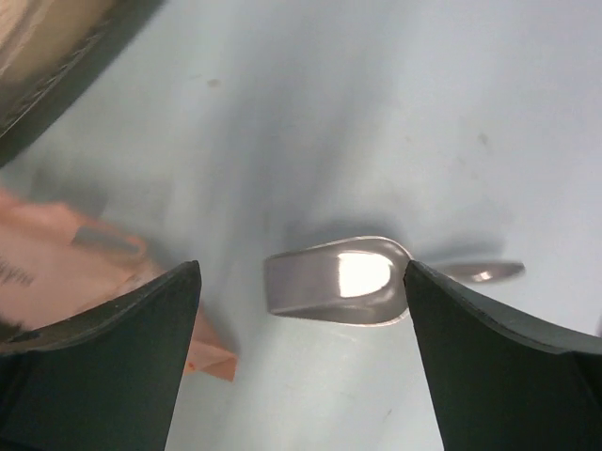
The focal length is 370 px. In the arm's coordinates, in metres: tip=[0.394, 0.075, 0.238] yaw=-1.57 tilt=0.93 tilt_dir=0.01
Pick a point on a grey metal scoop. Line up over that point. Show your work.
Grey metal scoop: at (345, 281)
Going straight down, the gripper lands at: (309, 254)
Offset right in the image ≈ 0.036 m
Offset up in the image ≈ -0.027 m
Image right, in the arm's axes = (cos(yaw), sin(yaw)) = (cos(-1.57), sin(-1.57)) = (0.001, -1.000)
Image up, in the arm's axes = (-sin(yaw), cos(yaw)) = (1.000, 0.001)
Move = offset right · image right + offset up · image up = 0.036 · (0.001, -1.000) + (-0.027) · (1.000, 0.001) = (-0.027, -0.036) m
New position = tip + move = (0.394, 0.075) + (-0.027, -0.036) = (0.367, 0.039) m
Distance to move = √((-0.027)² + (-0.036)²) = 0.045 m
Lined up to begin with (within 0.02 m)? 0.045 ≥ 0.02, so no
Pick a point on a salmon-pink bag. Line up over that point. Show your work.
Salmon-pink bag: at (68, 262)
Going straight down, the gripper lands at: (309, 254)
Offset right in the image ≈ -0.185 m
Offset up in the image ≈ -0.002 m
Image right, in the arm's axes = (cos(yaw), sin(yaw)) = (cos(-1.57), sin(-1.57)) = (0.001, -1.000)
Image up, in the arm's axes = (-sin(yaw), cos(yaw)) = (1.000, 0.001)
Move = offset right · image right + offset up · image up = -0.185 · (0.001, -1.000) + (-0.002) · (1.000, 0.001) = (-0.002, 0.185) m
New position = tip + move = (0.394, 0.075) + (-0.002, 0.185) = (0.392, 0.260) m
Distance to move = √((-0.002)² + 0.185²) = 0.185 m
Lined up to begin with (within 0.02 m)? 0.185 ≥ 0.02, so no
